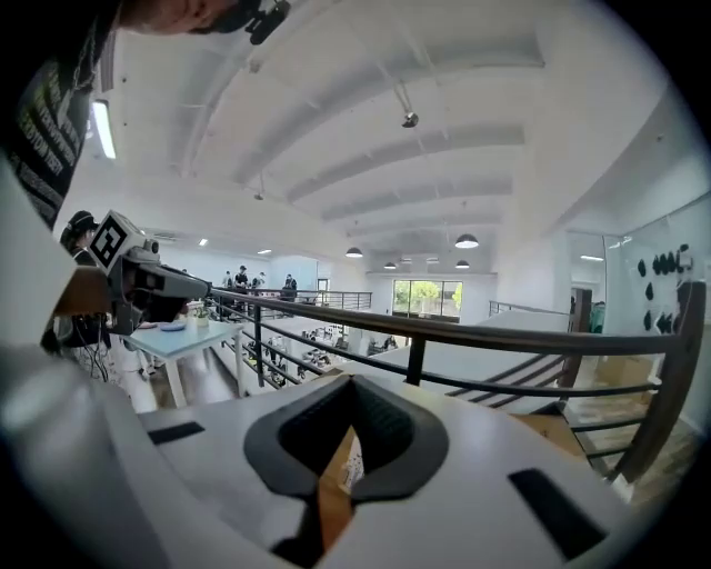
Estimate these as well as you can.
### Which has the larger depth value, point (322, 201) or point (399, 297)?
Point (399, 297)

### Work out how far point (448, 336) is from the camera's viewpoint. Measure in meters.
About 0.58 meters

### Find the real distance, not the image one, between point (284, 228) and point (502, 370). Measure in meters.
About 5.47 meters

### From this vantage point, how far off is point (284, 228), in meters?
About 4.47 meters

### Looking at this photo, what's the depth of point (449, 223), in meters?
About 4.60 meters

